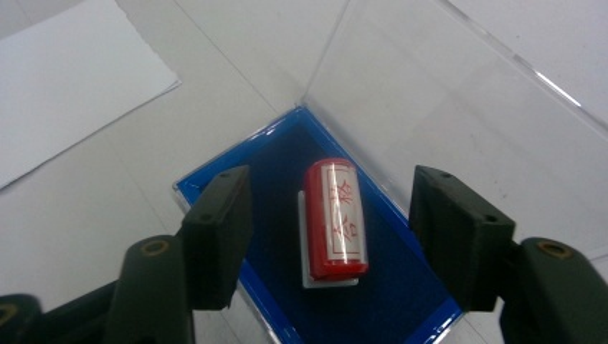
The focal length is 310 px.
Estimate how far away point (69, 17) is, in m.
0.223
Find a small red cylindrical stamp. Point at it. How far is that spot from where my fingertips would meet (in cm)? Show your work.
Where the fingertips would meet: at (328, 189), depth ≈ 11.2 cm
Small red cylindrical stamp: at (334, 211), depth ≈ 12.9 cm
Forward = object depth − fingertip depth = 12.9 − 11.2 = 1.7 cm
Right of the fingertips ≈ 0.4 cm
Down from the fingertips ≈ 1.0 cm
Distance = √(forward² + right² + down²) = √(1.7² + 0.4² + 1.0²) = 2.0 cm
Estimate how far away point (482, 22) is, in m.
0.233
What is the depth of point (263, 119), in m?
0.195
